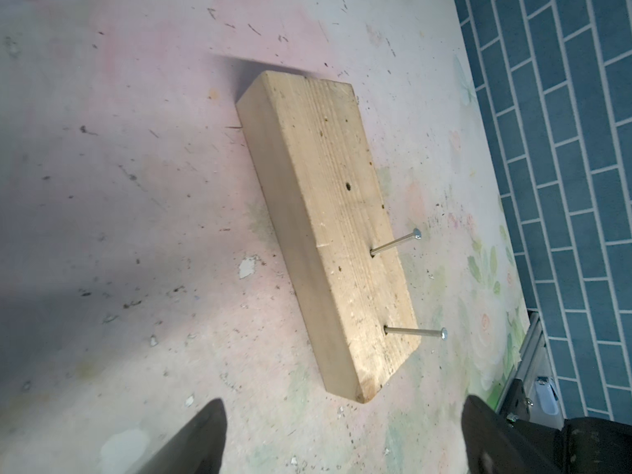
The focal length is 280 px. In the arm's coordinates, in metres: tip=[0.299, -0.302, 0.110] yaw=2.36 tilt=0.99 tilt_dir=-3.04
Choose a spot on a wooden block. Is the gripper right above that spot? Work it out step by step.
Wooden block: at (299, 114)
Where the gripper would land: (228, 365)
Offset right in the picture ≈ 0.014 m
Offset up in the picture ≈ 0.142 m
Picture right, in the arm's axes = (cos(yaw), sin(yaw)) = (cos(2.36), sin(2.36)) = (-0.710, 0.704)
Picture up, in the arm's axes = (-sin(yaw), cos(yaw)) = (-0.704, -0.710)
Move = offset right × picture right + offset up × picture up = 0.014 × (-0.710, 0.704) + 0.142 × (-0.704, -0.710) = (-0.110, -0.091) m
New position = tip + move = (0.299, -0.302) + (-0.110, -0.091) = (0.189, -0.393) m
Length of the move = √((-0.110)² + (-0.091)²) = 0.143 m
Lined up (within 0.02 m)? 0.143 ≥ 0.02, so no
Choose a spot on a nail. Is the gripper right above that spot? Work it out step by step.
Nail: at (414, 234)
Where the gripper would land: (228, 365)
Offset right in the picture ≈ 0.128 m
Offset up in the picture ≈ 0.088 m
Picture right, in the arm's axes = (cos(yaw), sin(yaw)) = (cos(2.36), sin(2.36)) = (-0.710, 0.704)
Picture up, in the arm's axes = (-sin(yaw), cos(yaw)) = (-0.704, -0.710)
Move = offset right × picture right + offset up × picture up = 0.128 × (-0.710, 0.704) + 0.088 × (-0.704, -0.710) = (-0.153, 0.028) m
New position = tip + move = (0.299, -0.302) + (-0.153, 0.028) = (0.146, -0.274) m
Length of the move = √((-0.153)² + 0.028²) = 0.156 m
Lined up (within 0.02 m)? 0.156 ≥ 0.02, so no
